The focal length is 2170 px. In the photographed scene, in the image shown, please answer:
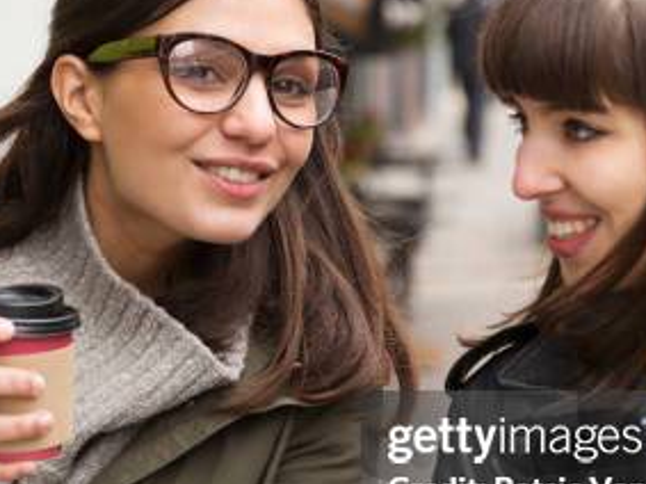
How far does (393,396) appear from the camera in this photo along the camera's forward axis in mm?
2652

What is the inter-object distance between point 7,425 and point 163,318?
509 millimetres

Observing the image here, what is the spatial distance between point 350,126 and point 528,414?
503 inches

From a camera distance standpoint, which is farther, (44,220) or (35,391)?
(44,220)

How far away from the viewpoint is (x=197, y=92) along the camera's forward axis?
7.91 ft

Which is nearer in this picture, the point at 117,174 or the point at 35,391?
the point at 35,391

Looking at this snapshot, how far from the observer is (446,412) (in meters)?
2.47

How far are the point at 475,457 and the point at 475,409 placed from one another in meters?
0.06

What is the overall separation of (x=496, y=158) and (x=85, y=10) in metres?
28.3

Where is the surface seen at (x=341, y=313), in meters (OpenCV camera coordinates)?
(0.02, 0.09, 2.58)

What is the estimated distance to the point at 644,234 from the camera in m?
2.33

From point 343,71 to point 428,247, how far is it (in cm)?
1663

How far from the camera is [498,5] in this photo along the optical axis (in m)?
2.45

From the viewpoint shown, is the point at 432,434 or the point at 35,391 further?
the point at 432,434

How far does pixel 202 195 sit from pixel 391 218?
4.30 feet

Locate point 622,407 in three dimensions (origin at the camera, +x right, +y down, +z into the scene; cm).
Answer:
(33, 18, 240)

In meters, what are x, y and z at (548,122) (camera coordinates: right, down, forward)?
(0.24, -0.13, 2.36)

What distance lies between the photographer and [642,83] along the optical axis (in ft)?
7.61

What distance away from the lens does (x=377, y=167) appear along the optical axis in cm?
1757

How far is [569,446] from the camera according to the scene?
2.40m

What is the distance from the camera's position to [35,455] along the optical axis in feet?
6.72
